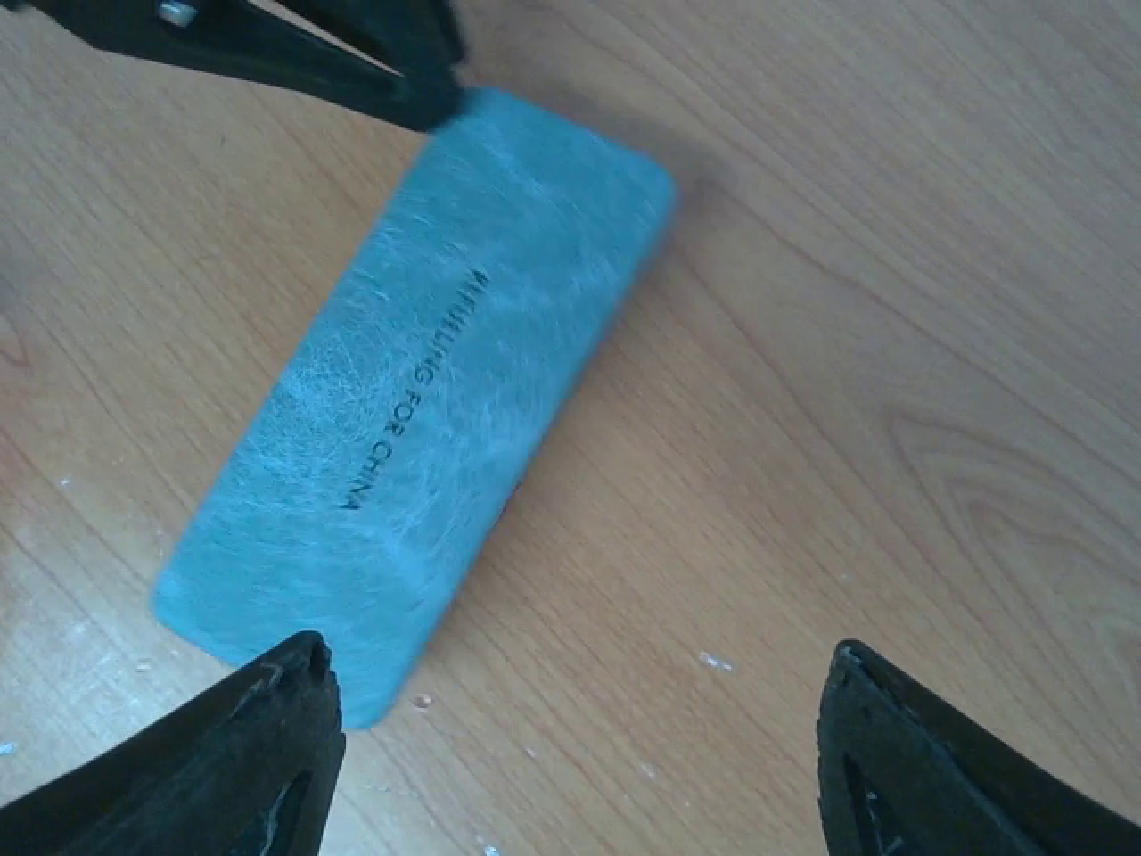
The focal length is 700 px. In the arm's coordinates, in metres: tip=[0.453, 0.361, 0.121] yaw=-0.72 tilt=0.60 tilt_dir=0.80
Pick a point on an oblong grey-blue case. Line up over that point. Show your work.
Oblong grey-blue case: pixel (343, 525)
Going straight down, the gripper lands at: (572, 583)
Offset right in the image ≈ -0.054 m
Offset up in the image ≈ 0.018 m
Image right, in the arm's axes = (cos(yaw), sin(yaw)) = (cos(-0.72), sin(-0.72)) = (0.752, -0.659)
Image up, in the arm's axes = (-sin(yaw), cos(yaw)) = (0.659, 0.752)
Move = offset right × image right + offset up × image up = -0.054 × (0.752, -0.659) + 0.018 × (0.659, 0.752) = (-0.029, 0.049) m
Target = tip + move = (0.453, 0.361) + (-0.029, 0.049) = (0.424, 0.410) m
Length of the move = √((-0.029)² + 0.049²) = 0.057 m
Lined up to begin with (within 0.02 m)? 0.057 ≥ 0.02, so no
